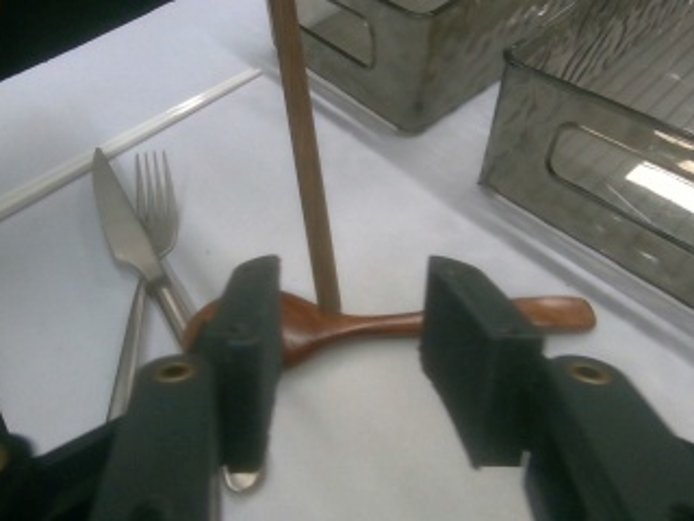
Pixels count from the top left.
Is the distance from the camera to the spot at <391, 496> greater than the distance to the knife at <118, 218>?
No.
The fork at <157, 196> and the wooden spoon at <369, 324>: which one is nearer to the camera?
That would be the wooden spoon.
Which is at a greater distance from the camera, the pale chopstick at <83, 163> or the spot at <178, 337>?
The pale chopstick at <83, 163>, I'd say.
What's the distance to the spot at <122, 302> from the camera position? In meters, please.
Looks like 0.236 m.
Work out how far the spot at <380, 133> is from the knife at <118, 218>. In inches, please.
About 6.5 in.
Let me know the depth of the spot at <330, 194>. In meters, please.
0.271 m from the camera.
